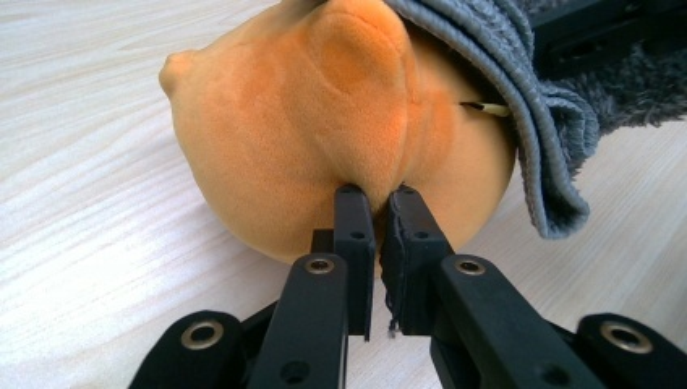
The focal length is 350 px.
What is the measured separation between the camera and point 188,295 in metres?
0.16

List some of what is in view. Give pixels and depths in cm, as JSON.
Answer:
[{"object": "orange fabric", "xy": [308, 122], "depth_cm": 9.5}]

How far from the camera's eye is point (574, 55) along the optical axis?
11.9 centimetres

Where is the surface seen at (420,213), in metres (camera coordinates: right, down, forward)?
(0.019, 0.005, 0.089)

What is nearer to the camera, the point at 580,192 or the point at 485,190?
the point at 485,190

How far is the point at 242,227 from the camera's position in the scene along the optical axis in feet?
0.38

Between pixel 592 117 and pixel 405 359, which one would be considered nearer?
pixel 592 117

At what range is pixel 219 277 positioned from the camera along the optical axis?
171 mm

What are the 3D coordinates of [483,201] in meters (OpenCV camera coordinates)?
(0.049, 0.002, 0.124)

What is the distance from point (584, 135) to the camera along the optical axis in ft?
0.43

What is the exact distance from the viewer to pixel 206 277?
0.558 ft

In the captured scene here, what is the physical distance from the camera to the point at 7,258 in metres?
0.16

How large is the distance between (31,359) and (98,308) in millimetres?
27

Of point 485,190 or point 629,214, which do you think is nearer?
point 485,190

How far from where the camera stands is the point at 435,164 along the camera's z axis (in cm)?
10.6

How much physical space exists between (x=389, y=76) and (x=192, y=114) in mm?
62

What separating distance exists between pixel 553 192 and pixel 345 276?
10.5cm

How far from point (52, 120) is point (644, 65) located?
0.28 metres
